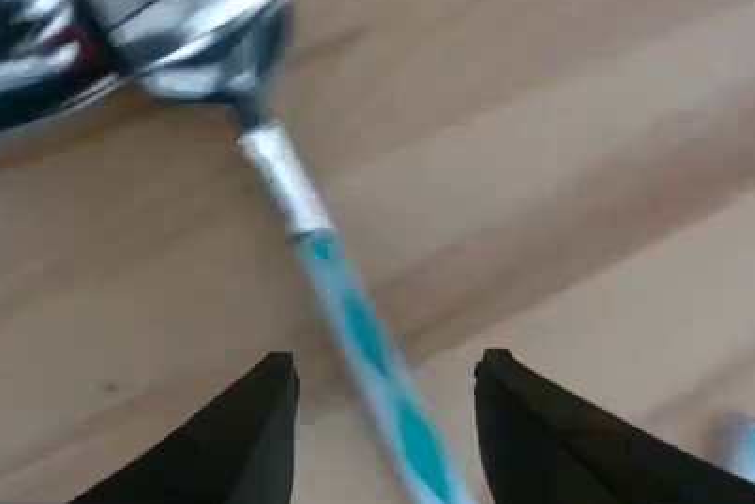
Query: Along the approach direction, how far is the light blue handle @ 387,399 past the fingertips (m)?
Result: ~0.016 m
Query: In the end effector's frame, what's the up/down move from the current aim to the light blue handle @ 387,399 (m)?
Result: 0.015 m down
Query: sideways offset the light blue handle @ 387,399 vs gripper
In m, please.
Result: 0.004 m right
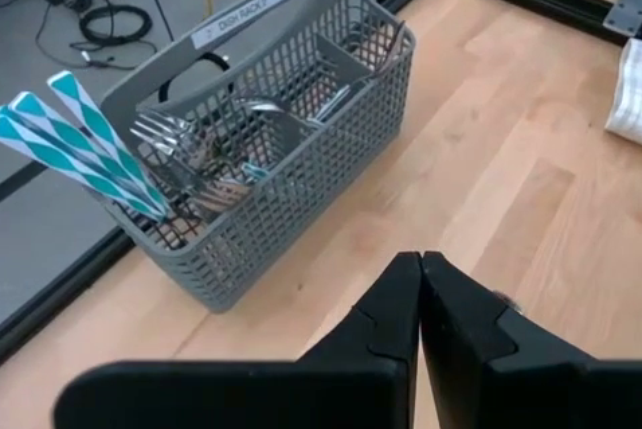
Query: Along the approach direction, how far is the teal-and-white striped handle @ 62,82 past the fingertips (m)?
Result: ~0.160 m
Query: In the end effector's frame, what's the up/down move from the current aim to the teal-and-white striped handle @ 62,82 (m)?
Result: 0.035 m up
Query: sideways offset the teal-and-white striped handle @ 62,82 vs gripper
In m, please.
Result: 0.193 m left
